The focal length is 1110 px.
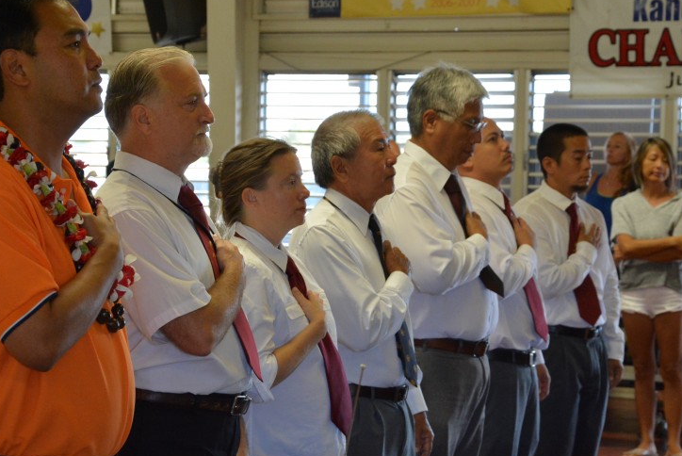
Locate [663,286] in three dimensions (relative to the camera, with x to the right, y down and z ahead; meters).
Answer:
(1.97, 0.36, 6.90)

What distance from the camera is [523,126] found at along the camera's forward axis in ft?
29.3

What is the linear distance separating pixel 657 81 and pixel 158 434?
7042mm

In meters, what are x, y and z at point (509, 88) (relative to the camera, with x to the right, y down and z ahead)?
(1.34, -1.12, 8.99)

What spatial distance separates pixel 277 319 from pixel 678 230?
4734 millimetres

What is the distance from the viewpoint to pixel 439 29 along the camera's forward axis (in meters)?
8.99

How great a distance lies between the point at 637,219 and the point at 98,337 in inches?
222

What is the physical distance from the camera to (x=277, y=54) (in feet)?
30.5

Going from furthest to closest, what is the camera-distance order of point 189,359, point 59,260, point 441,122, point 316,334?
point 441,122
point 316,334
point 189,359
point 59,260

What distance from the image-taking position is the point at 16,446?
1.69 meters

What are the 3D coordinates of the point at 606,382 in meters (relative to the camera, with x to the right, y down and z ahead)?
(1.11, 0.65, 4.73)

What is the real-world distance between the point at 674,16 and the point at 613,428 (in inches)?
122

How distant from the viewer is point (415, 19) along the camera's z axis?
8.99 meters

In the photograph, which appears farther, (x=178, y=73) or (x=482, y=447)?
(x=482, y=447)

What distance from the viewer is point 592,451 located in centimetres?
470

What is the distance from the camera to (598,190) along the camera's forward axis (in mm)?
7832

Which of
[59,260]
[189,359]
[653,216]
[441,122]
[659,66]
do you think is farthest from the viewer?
[659,66]

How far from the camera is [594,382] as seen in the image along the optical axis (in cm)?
465

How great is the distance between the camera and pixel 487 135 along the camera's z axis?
14.4 feet

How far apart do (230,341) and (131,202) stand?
1.19 ft

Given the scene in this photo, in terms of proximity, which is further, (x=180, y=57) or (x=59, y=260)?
(x=180, y=57)

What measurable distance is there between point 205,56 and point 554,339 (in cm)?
561
